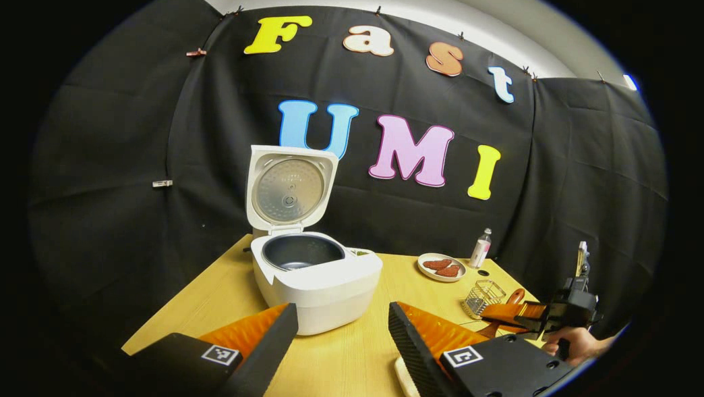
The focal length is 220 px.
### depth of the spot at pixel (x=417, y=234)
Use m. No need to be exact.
I'd estimate 0.94 meters.

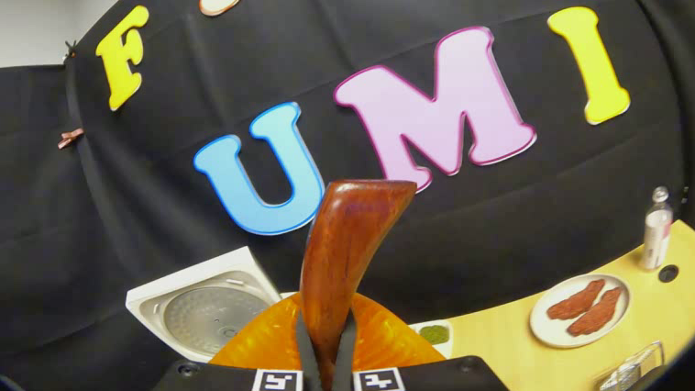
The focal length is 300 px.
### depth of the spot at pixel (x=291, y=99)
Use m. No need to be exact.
I'd estimate 0.60 meters.

